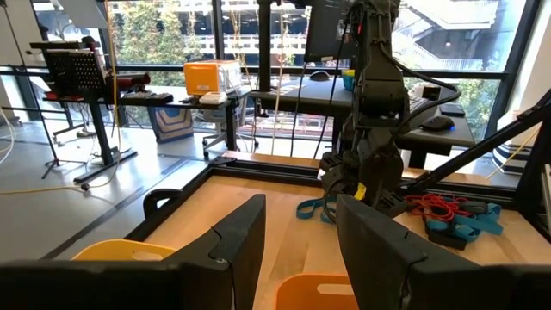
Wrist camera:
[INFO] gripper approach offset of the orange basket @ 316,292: 163mm
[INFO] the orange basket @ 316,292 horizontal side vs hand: right
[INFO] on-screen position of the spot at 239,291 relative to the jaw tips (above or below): below
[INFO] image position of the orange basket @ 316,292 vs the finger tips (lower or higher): lower
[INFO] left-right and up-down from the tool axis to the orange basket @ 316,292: right by 35mm, down by 211mm
